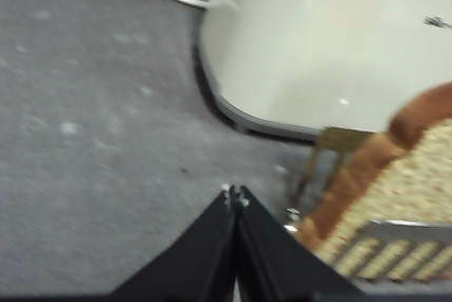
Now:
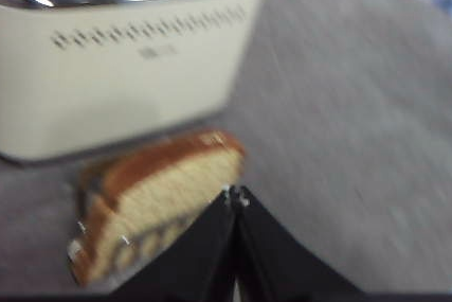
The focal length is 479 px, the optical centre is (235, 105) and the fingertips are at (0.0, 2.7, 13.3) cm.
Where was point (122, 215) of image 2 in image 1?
[407, 165]
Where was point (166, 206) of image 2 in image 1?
out of view
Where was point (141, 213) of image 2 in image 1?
[425, 178]
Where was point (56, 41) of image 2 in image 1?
out of view
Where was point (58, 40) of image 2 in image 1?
out of view
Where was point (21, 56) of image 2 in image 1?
out of view
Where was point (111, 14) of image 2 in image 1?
out of view
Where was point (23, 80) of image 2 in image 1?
[292, 4]
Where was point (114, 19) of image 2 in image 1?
out of view
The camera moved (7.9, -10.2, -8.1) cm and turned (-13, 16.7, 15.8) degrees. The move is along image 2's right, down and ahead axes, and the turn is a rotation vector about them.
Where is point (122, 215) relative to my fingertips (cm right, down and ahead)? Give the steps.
In image 1: (407, 165)
Lens distortion: small
Corrected for the turn = (407, 165) rotated by (13, -16.7, -15.8) degrees = (257, 28)
Disparity in y = 28 − 215 = -187 px
Pixels from centre = 28 − 105 = -77 px
Depth = (focal length × move down − pixels from centre × move ahead) / disparity = (479 × (-10.2) − (-77) × (-8.1)) / (-187) = (-4885.8 − 623.7) / (-187) = -5509.5 / (-187) = 29.5 cm
Right of the camera = (x − centre x) × depth / focal length = (122 − 235) × 29.5 / 479 = -7.0 cm
Down from the camera = (y − centre y) × depth / focal length = (215 − 105) × 29.5 / 479 = 6.8 cm
From the fingertips = (right, down, depth) − fingertips = (-7.0, 6.8, 29.5) − (0.0, 2.7, 13.3) = (-7.0, 4.1, 16.2) cm
Is that point where the fingertips would close? no
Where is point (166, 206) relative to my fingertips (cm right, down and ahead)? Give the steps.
In image 1: out of view, so can't triangulate
Depth by eye ≈ 32.6 cm
Right of the camera = (x − centre x) × depth / focal length = (166 − 235) × 32.6 / 479 = -4.7 cm
Down from the camera = (y − centre y) × depth / focal length = (206 − 105) × 32.6 / 479 = 6.9 cm
From the fingertips = (right, down, depth) − fingertips = (-4.7, 6.9, 32.6) − (0.0, 2.7, 13.3) = (-4.7, 4.2, 19.3) cm
Is that point where the fingertips would close? no
